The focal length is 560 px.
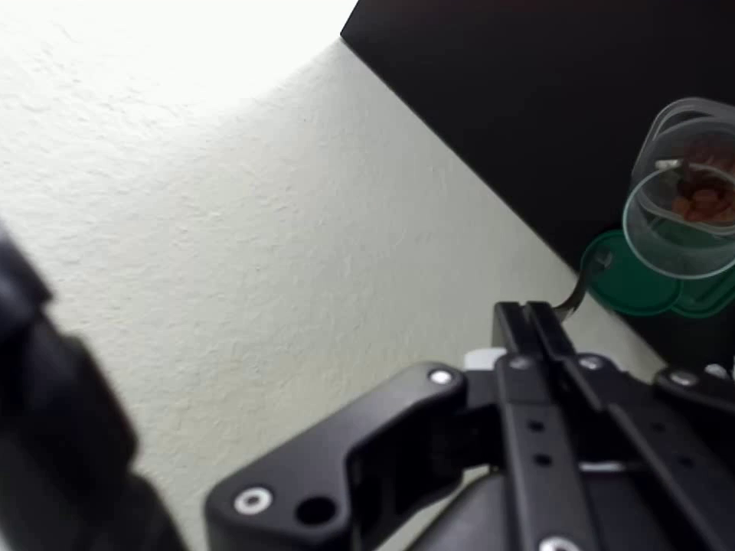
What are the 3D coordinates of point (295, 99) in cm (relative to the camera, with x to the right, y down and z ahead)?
(-5.3, -13.3, 43.2)

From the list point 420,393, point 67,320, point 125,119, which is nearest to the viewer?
point 420,393

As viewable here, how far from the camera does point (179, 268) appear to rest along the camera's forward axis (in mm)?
326

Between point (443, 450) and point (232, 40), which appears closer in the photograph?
point (443, 450)

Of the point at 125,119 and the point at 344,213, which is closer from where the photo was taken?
the point at 125,119

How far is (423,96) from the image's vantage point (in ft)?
1.632

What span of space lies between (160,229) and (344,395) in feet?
0.469

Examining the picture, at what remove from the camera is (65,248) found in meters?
0.302

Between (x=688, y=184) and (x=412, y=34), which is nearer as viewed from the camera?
(x=688, y=184)

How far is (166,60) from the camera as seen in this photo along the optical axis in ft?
1.273

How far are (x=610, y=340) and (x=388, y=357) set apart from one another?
0.815 feet

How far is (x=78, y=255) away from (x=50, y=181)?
0.045 metres

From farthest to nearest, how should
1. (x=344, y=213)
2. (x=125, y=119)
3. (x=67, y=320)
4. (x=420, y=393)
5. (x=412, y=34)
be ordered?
(x=412, y=34) > (x=344, y=213) > (x=125, y=119) > (x=67, y=320) > (x=420, y=393)

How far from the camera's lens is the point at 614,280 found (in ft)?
1.611

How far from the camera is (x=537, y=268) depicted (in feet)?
1.628

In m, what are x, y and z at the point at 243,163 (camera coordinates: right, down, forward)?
(-0.081, -0.074, 0.380)

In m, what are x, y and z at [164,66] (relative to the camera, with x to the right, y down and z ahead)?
(-0.133, -0.137, 0.384)

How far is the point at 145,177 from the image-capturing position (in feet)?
1.120

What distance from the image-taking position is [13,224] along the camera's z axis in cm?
29.6

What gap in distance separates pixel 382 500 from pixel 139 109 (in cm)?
32.6

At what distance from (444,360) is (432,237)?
0.339 ft

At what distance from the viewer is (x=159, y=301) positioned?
312 millimetres

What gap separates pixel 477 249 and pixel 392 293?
10.6 centimetres
